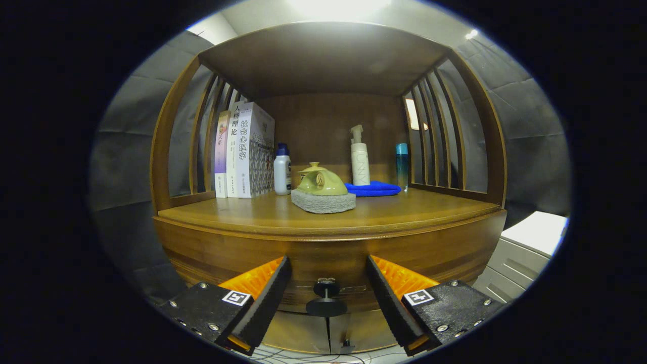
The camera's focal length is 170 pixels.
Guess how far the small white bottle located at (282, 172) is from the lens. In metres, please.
It's 0.377 m away.
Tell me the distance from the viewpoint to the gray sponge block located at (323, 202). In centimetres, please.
Roughly 20.7 cm.
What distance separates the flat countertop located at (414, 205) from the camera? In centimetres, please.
About 23.0 cm.
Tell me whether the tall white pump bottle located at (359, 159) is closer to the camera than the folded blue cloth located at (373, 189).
No.
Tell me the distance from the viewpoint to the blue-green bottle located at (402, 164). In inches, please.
Its depth is about 16.1 in.
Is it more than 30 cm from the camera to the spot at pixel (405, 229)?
No.
